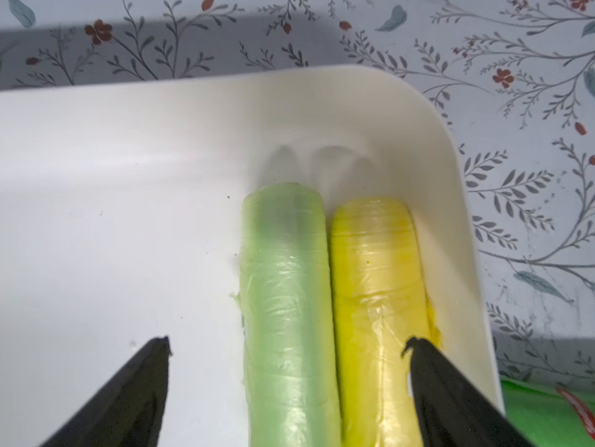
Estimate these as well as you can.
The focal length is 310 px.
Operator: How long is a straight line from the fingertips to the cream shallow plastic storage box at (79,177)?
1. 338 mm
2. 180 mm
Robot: 2
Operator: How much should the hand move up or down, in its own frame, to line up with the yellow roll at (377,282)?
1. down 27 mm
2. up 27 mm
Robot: 1
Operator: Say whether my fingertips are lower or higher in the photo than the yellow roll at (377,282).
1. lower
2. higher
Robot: 1
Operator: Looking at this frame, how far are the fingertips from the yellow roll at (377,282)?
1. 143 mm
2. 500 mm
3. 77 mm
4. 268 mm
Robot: 3
